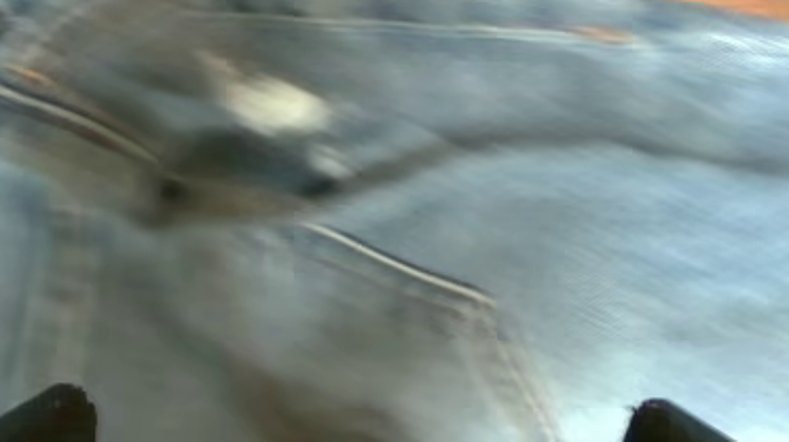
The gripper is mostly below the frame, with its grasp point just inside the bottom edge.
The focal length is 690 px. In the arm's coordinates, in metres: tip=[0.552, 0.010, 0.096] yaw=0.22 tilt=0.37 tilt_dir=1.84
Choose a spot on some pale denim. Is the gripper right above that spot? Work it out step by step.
Pale denim: pixel (388, 212)
Spot straight below the gripper: (368, 269)
Gap right in the image ≈ 0.005 m
Gap up in the image ≈ 0.016 m
Image right, in the arm's axes = (cos(yaw), sin(yaw)) = (cos(0.22), sin(0.22)) = (0.976, 0.218)
Image up, in the arm's axes = (-sin(yaw), cos(yaw)) = (-0.218, 0.976)
Move = gap right × image right + gap up × image up = 0.005 × (0.976, 0.218) + 0.016 × (-0.218, 0.976) = (0.001, 0.017) m
Target = tip + move = (0.552, 0.010) + (0.001, 0.017) = (0.553, 0.027) m
Length of the move = √(0.001² + 0.017²) = 0.017 m
Lined up (within 0.02 m)? 0.017 < 0.02, so yes
